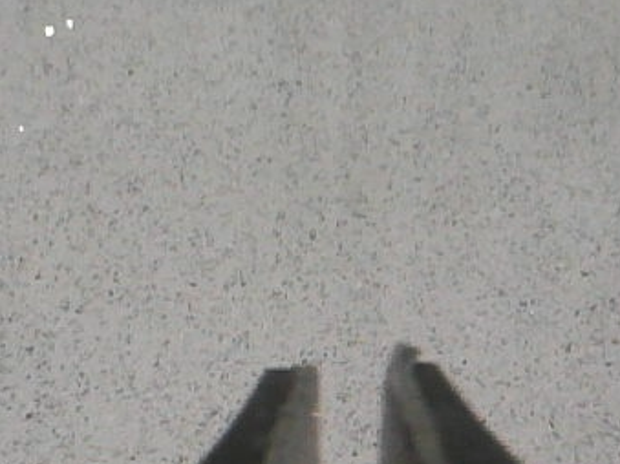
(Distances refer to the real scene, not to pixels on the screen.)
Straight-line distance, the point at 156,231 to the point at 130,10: 16.5 centimetres.
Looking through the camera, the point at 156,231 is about 39.8 centimetres away.
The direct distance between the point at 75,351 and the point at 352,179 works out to 14.3 centimetres.
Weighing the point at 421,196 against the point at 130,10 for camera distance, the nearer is the point at 421,196.
